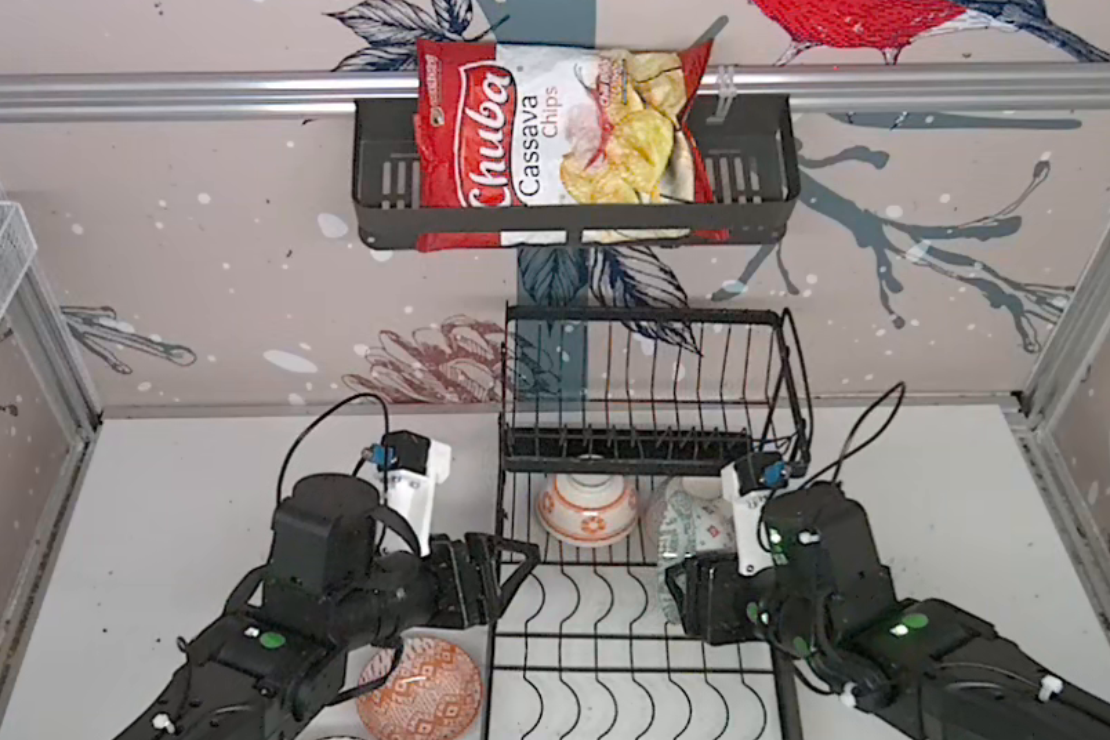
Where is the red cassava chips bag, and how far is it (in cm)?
(499, 126), 88.2 cm
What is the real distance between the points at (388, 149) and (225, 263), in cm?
27.0
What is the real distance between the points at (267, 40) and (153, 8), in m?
0.104
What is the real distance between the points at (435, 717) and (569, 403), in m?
0.421
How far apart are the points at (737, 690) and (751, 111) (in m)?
0.548
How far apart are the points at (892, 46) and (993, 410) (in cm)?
49.3
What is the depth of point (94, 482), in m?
1.181
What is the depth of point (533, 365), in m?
1.226
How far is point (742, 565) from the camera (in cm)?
77.2
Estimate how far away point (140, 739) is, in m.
0.531
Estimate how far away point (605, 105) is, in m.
0.873
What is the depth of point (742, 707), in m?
0.958
